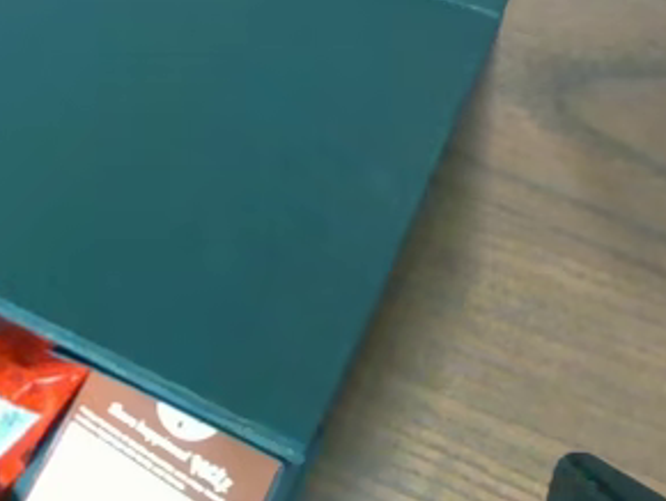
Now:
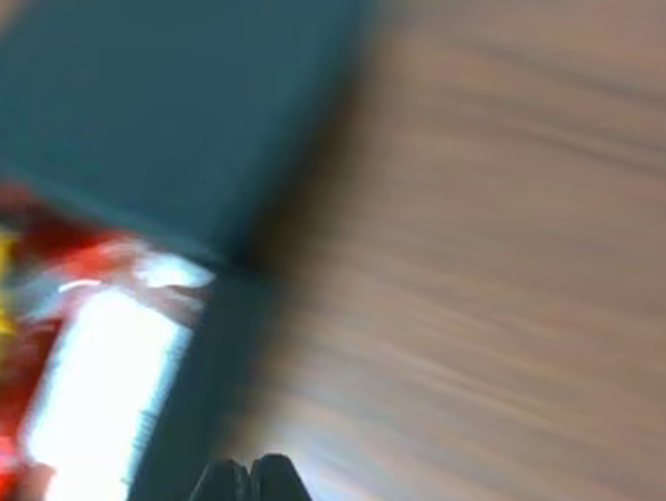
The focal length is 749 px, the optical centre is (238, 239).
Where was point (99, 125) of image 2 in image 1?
[84, 208]
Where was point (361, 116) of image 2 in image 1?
[433, 208]
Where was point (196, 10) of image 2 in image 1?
[214, 34]
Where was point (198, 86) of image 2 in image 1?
[233, 160]
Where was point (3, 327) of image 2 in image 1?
out of view
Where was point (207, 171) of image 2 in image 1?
[268, 309]
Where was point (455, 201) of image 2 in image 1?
[558, 340]
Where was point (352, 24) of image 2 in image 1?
[444, 89]
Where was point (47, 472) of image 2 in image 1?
out of view
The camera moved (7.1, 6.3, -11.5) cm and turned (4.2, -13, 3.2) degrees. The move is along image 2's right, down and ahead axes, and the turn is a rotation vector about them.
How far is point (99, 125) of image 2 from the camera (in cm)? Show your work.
Same point in image 1: (84, 208)
Lens distortion: small
Corrected for the turn = (84, 208) rotated by (-4.2, 13, -3.2) degrees = (256, 267)
Shift in x = 256 - 99 = 157 px
Pixels from centre = 256 - 238 = 18 px
Depth = (focal length · move right - pixels from centre · move ahead) / shift = (749 · 7.1 - 18 · (-11.5)) / 157 = (5317.9 - (-207)) / 157 = 5524.9 / 157 = 35.2 cm
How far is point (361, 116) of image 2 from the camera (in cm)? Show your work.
Same point in image 1: (433, 208)
Lens distortion: small
Corrected for the turn = (433, 208) rotated by (-4.2, 13, -3.2) degrees = (628, 246)
Shift in x = 628 - 361 = 267 px
Pixels from centre = 628 - 238 = 390 px
Depth = (focal length · move right - pixels from centre · move ahead) / shift = (749 · 7.1 - 390 · (-11.5)) / 267 = (5317.9 - (-4485)) / 267 = 9802.9 / 267 = 36.7 cm
